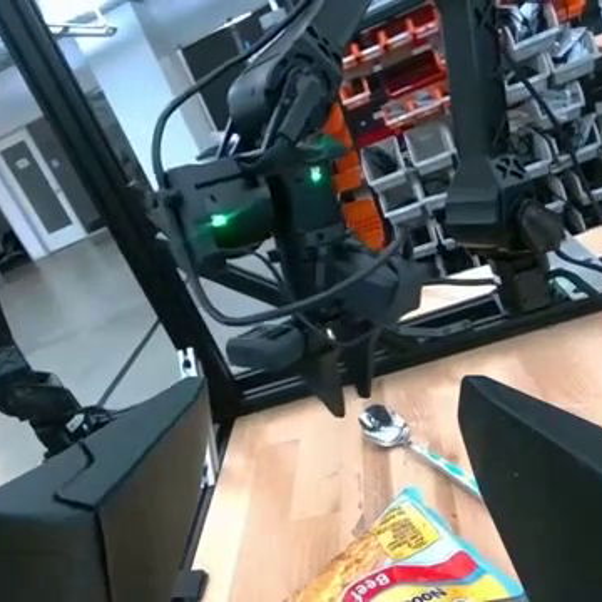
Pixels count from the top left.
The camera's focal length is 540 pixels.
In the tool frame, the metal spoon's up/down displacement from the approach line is 234 millimetres down.
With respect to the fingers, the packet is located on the right.
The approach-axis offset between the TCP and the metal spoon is 341 millimetres.
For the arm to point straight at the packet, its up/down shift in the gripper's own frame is 219 millimetres down.
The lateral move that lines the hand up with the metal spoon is 89 millimetres to the right.
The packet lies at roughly 343 millimetres from the camera.
